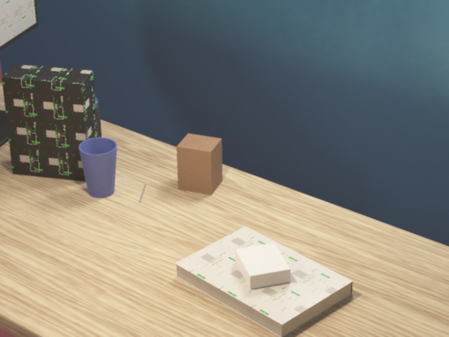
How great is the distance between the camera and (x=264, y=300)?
1.877m

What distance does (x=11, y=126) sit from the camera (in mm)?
2265

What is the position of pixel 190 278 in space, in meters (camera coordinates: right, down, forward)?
(-0.057, 0.184, 1.961)

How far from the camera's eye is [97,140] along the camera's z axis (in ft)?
7.329

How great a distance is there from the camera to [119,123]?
2998 mm

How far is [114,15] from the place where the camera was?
2856mm

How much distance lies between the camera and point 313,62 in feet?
8.250

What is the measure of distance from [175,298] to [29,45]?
1.368 m

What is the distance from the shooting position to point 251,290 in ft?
6.241

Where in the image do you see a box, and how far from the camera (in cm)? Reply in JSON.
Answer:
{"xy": [48, 119], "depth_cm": 223.8}

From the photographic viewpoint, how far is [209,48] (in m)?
2.696

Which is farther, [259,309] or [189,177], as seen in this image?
[189,177]

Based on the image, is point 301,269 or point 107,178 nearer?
point 301,269

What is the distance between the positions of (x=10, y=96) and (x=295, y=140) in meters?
0.699

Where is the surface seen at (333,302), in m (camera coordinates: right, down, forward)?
(0.177, 0.217, 1.905)

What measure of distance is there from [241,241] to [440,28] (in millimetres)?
609

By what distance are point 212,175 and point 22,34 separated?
0.632 meters

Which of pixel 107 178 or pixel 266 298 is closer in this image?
pixel 266 298
